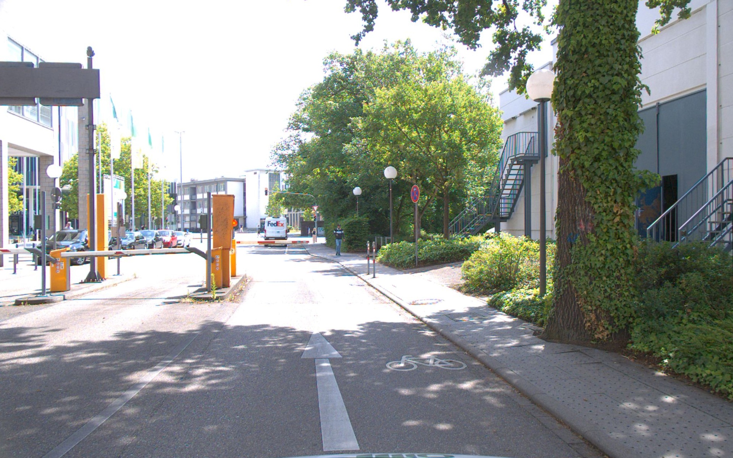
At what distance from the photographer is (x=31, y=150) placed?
2736cm

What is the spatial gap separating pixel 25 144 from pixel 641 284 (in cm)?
2660

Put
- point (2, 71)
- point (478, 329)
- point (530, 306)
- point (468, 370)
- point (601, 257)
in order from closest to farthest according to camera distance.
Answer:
point (468, 370)
point (601, 257)
point (478, 329)
point (530, 306)
point (2, 71)

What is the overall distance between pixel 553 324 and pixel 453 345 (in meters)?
1.28

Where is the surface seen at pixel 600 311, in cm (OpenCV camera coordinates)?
(270, 97, 728)

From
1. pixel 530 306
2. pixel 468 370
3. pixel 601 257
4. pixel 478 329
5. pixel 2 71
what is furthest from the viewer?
pixel 2 71

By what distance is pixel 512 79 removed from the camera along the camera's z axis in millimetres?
13582

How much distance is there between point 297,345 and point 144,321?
3170mm

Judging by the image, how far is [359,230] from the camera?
38.2m

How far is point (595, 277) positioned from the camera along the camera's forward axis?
7.31m

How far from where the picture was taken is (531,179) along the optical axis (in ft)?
91.3

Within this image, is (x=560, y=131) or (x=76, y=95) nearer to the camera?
(x=560, y=131)

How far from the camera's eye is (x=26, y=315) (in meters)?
10.3

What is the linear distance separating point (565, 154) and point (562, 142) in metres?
0.26

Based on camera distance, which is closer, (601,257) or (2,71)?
(601,257)

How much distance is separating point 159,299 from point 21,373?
6584 millimetres

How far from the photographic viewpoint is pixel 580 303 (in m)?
7.46

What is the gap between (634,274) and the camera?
7.28m

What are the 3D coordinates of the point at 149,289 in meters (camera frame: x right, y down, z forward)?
(-5.50, 1.50, 15.20)

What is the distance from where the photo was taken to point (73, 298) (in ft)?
43.1

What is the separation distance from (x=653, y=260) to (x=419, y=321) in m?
3.98

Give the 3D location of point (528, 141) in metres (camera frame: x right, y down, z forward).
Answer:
(7.16, -3.68, 28.22)

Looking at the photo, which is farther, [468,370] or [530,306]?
[530,306]
